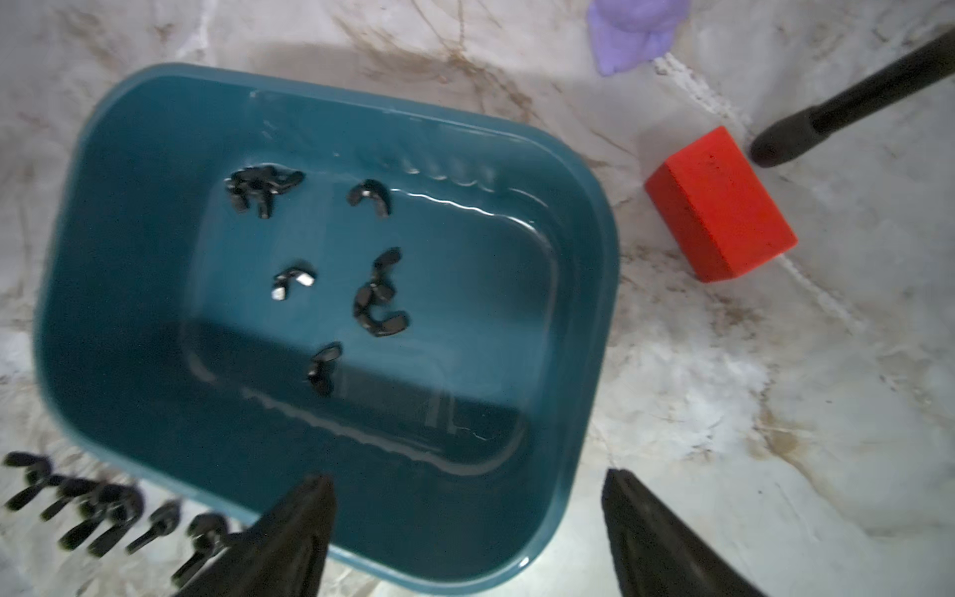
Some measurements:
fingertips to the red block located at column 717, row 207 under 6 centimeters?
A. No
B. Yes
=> A
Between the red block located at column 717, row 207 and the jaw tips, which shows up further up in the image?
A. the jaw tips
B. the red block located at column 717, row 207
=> B
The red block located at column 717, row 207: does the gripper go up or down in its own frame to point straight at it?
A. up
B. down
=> A
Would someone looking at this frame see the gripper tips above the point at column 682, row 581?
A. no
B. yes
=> B
